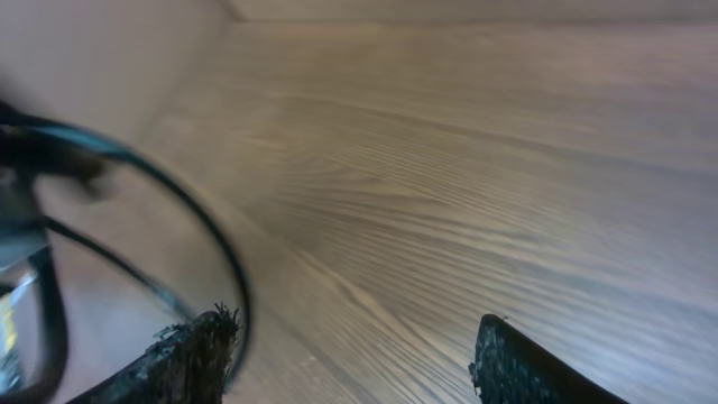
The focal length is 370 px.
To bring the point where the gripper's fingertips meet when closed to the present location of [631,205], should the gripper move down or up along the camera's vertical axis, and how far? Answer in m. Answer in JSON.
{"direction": "up", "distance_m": 0.030}

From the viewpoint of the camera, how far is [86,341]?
0.571 meters

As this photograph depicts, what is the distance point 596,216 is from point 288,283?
0.318m

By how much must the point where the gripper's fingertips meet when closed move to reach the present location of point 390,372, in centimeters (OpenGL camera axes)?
(3.2, -11.9, -22.9)

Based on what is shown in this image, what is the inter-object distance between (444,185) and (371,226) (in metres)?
0.091

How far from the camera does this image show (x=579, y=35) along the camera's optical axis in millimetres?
393

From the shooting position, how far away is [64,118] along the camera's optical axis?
728mm

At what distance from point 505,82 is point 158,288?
1.814 ft

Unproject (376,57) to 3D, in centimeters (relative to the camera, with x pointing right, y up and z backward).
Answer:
(3.1, 21.5, -54.9)

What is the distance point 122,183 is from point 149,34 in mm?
332

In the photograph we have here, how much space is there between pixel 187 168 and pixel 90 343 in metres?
0.319

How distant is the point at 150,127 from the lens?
84.0cm

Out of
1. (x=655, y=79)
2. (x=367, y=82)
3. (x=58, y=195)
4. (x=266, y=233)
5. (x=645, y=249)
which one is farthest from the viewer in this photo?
(x=58, y=195)

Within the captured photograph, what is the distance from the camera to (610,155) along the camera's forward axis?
0.320 metres

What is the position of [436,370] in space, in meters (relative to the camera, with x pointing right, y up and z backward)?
(0.069, -0.144, -0.307)

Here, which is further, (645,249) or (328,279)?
(328,279)

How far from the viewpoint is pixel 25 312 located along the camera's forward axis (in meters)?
0.719

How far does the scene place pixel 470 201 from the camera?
0.365 m

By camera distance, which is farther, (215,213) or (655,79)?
(215,213)

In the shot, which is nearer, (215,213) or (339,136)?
(339,136)

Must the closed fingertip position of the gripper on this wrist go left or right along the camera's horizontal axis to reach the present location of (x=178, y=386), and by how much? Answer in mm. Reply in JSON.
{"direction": "left", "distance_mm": 34}

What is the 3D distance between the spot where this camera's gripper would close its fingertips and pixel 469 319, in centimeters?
24.9

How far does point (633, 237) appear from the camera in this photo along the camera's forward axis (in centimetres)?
28.3

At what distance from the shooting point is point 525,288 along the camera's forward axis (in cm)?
30.3

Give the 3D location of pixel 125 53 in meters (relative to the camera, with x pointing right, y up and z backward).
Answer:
(-0.494, 0.314, -0.771)

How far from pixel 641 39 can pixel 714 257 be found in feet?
0.741

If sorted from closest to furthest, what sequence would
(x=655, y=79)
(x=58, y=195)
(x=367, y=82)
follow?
(x=655, y=79)
(x=367, y=82)
(x=58, y=195)
